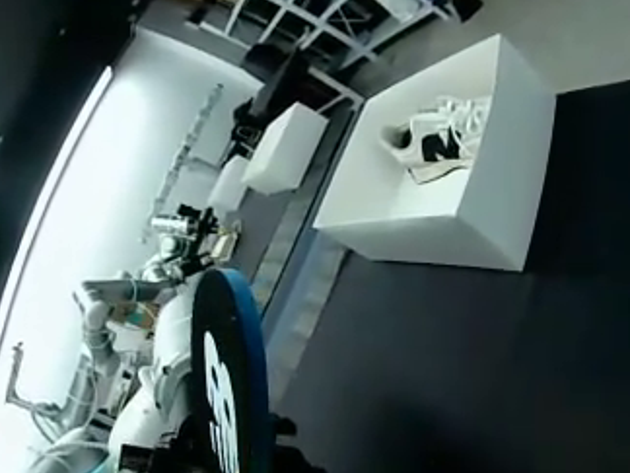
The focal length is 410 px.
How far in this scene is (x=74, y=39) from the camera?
397.1 cm

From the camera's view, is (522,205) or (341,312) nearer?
(522,205)

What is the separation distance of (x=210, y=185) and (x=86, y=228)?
4.963 ft

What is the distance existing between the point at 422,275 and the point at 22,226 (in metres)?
4.642

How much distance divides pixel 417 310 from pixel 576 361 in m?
0.297

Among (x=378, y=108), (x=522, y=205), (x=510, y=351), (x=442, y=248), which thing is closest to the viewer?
(x=510, y=351)

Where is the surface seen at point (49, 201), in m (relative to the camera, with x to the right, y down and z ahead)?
(-2.957, -0.549, 3.959)

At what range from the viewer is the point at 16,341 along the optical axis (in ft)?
12.236

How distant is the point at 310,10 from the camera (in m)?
3.829

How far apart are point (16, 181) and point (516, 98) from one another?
16.028ft

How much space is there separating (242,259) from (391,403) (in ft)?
4.130

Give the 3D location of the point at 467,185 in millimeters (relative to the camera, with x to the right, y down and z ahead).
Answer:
(168, -62, 431)

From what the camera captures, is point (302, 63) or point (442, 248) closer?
point (442, 248)

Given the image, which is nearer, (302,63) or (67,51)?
(302,63)

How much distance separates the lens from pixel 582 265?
1.318ft

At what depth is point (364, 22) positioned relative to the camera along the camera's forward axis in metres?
3.998

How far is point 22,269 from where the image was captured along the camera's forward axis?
12.462 feet

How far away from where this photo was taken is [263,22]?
4.348 meters

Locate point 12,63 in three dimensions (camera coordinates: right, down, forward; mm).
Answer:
(-3001, -2079, 3199)

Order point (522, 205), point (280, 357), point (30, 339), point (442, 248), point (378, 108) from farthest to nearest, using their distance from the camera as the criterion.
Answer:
point (30, 339), point (280, 357), point (378, 108), point (442, 248), point (522, 205)

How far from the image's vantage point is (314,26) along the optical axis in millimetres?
4087

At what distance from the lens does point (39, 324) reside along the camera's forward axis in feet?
12.619

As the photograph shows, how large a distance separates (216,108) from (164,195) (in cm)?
145.2
